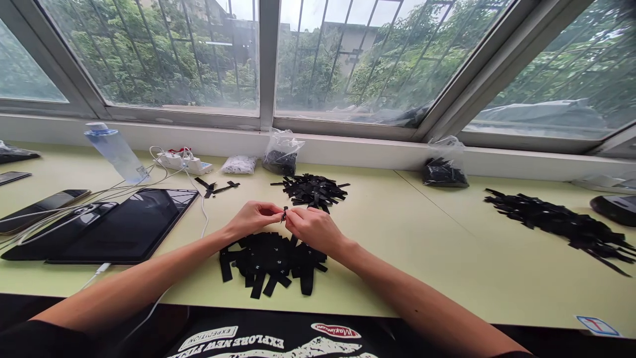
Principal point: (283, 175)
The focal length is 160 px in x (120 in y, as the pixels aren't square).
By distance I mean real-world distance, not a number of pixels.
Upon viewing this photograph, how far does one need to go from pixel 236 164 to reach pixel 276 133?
0.209 metres

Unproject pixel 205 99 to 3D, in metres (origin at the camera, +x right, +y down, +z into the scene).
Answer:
(-2.050, -2.678, 4.107)

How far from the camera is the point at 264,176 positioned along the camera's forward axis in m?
0.567

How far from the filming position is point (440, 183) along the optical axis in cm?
57.9

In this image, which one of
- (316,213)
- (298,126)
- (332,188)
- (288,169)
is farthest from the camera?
(298,126)

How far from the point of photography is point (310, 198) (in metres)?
0.462

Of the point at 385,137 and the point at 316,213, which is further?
the point at 385,137

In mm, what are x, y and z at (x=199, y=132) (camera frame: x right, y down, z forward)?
(-387, -268, 722)

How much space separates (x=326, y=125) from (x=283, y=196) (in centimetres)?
51.3

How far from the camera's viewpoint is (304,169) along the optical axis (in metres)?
0.706

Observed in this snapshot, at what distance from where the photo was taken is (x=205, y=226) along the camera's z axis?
364mm

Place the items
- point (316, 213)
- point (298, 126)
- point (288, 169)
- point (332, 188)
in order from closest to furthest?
1. point (316, 213)
2. point (332, 188)
3. point (288, 169)
4. point (298, 126)

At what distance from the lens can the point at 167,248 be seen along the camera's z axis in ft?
1.011

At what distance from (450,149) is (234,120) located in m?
0.834

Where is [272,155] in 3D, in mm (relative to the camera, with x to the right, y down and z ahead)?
(-35, -87, 513)

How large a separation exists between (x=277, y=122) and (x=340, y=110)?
16.55 inches

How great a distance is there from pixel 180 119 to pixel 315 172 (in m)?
0.634

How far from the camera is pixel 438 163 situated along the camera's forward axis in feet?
1.970

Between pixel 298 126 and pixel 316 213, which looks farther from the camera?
pixel 298 126

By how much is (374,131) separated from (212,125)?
2.353 feet

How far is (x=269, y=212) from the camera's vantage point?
349 mm

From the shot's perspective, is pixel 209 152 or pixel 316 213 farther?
pixel 209 152

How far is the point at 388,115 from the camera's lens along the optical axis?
2.094ft
